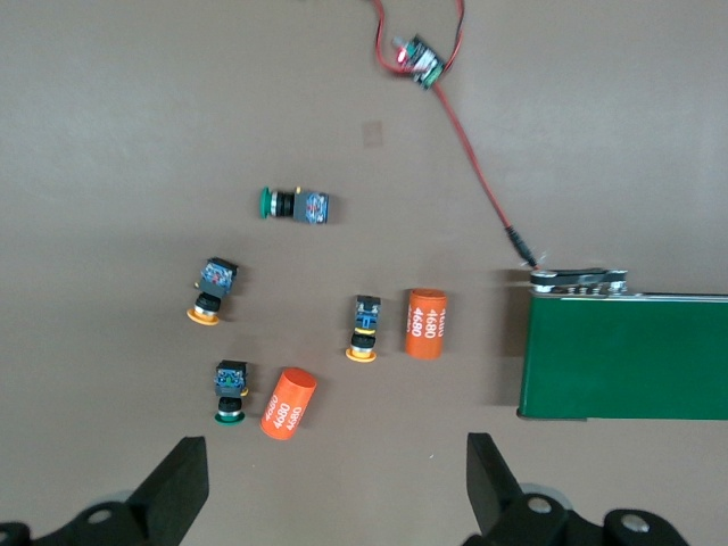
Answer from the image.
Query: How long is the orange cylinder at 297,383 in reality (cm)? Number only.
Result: 9.2
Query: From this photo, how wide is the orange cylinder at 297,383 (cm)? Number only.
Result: 4.5
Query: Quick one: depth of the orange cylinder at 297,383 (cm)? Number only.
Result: 55.1
